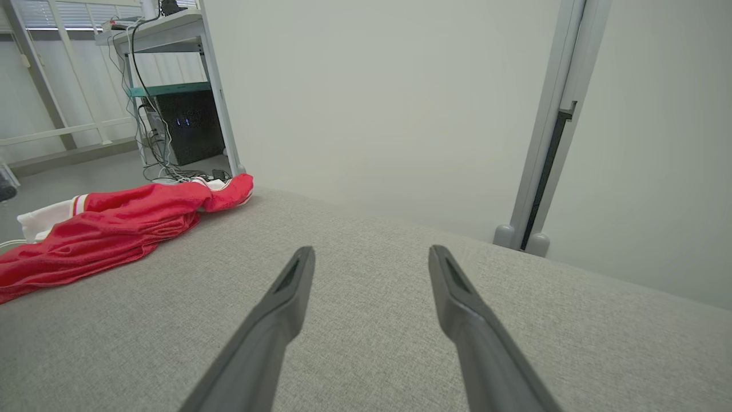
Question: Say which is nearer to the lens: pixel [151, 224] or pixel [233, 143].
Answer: Pixel [151, 224].

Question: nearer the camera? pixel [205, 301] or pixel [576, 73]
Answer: Pixel [205, 301].

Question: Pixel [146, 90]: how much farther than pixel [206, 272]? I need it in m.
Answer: 0.913m.

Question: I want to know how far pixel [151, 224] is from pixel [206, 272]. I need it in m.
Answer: 0.101m.

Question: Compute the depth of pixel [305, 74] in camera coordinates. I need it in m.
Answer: 0.767m.

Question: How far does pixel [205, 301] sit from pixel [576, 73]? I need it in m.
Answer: 0.619m.

